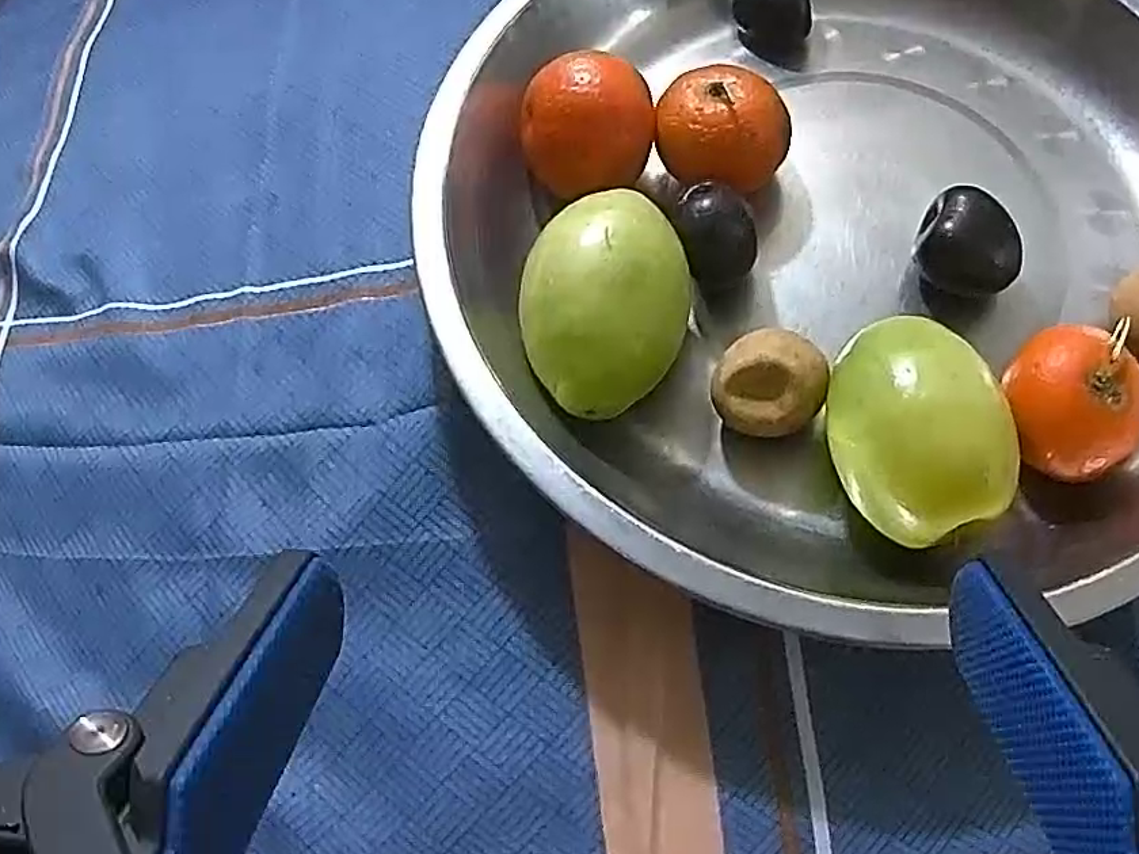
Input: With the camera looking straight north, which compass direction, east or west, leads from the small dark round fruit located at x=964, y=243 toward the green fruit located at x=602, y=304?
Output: West
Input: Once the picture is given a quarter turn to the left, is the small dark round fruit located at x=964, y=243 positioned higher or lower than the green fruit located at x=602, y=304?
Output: Higher
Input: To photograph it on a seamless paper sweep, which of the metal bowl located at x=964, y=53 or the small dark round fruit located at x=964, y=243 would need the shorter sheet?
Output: The small dark round fruit
